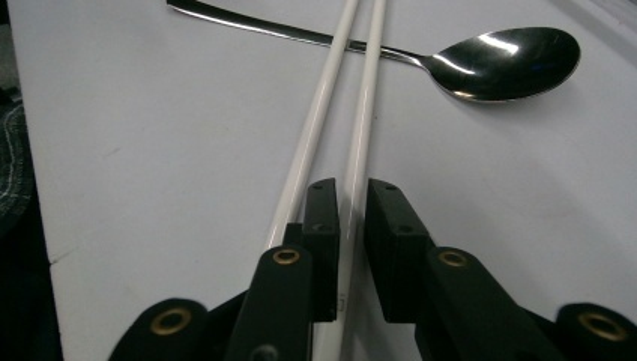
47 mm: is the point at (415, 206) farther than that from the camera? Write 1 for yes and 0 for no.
1
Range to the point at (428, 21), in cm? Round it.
15 cm.
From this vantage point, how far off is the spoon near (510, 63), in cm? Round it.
It's about 12 cm away.
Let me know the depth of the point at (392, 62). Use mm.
The camera is 143 mm from the point at (392, 62).
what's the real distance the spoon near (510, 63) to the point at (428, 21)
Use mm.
49 mm or so.
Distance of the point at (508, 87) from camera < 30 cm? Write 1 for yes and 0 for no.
1
